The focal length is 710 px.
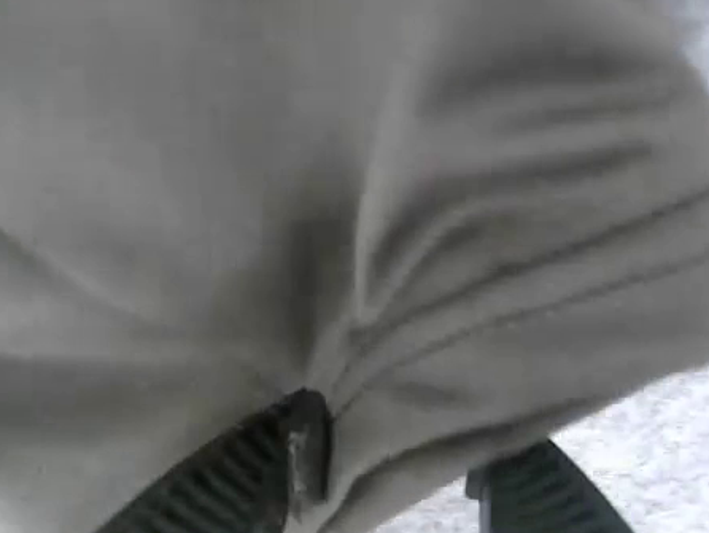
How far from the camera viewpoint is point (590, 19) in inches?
4.06

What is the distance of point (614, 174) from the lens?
0.369 ft

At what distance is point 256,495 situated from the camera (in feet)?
0.338

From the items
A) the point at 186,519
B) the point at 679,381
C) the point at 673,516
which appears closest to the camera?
the point at 186,519

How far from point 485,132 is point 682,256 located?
1.46 inches

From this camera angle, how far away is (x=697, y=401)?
154 millimetres

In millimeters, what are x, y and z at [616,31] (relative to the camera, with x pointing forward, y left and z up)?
(104, -38, 34)

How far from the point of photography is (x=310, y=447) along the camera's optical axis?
0.395 feet

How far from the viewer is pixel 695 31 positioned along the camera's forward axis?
0.109 m

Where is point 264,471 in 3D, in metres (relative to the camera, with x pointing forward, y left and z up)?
(0.108, 0.014, -0.031)

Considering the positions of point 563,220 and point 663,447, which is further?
point 663,447

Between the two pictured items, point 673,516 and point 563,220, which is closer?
point 563,220

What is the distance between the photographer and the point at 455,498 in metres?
0.178

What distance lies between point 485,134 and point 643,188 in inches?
1.06

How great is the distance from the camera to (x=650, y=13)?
0.104 m

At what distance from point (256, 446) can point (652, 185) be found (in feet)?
0.247

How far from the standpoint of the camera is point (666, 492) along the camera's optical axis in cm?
17.1

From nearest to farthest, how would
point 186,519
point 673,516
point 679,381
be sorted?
point 186,519 < point 679,381 < point 673,516

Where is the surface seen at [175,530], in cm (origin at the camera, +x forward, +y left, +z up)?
(9.3, 2.3, -3.4)

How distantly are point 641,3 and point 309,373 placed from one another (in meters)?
0.081

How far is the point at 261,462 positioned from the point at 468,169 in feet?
0.183
